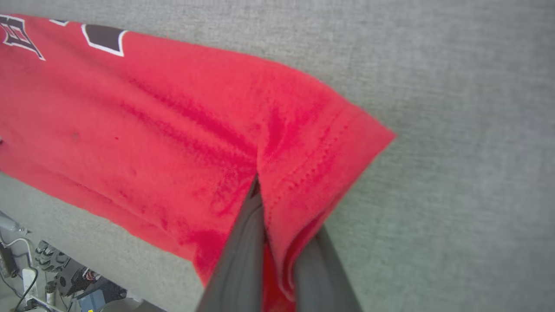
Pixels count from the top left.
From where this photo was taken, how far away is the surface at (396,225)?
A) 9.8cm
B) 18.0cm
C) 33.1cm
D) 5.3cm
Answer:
A)
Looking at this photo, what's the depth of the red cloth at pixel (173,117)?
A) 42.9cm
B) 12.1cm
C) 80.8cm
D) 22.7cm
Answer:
B)
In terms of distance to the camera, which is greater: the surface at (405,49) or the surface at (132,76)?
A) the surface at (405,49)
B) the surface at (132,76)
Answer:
B)
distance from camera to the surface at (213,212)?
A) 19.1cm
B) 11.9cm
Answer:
B)
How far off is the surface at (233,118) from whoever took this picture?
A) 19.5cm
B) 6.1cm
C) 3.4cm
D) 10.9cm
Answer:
D)
